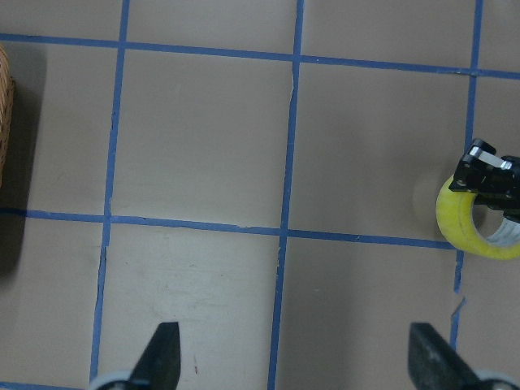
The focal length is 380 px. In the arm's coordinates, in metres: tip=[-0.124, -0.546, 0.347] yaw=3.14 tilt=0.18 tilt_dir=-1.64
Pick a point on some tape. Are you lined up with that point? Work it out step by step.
Tape: at (453, 209)
Going straight down, the gripper lands at: (271, 255)
Gap right in the image ≈ 0.215 m
Gap up in the image ≈ 0.056 m
Image right, in the arm's axes = (cos(yaw), sin(yaw)) = (cos(3.14), sin(3.14)) = (-1.000, 0.002)
Image up, in the arm's axes = (-sin(yaw), cos(yaw)) = (-0.002, -1.000)
Move = gap right × image right + gap up × image up = 0.215 × (-1.000, 0.002) + 0.056 × (-0.002, -1.000) = (-0.215, -0.056) m
New position = tip + move = (-0.124, -0.546) + (-0.215, -0.056) = (-0.339, -0.602) m
Length of the move = √((-0.215)² + (-0.056)²) = 0.222 m
Lined up (within 0.02 m)? 0.222 ≥ 0.02, so no
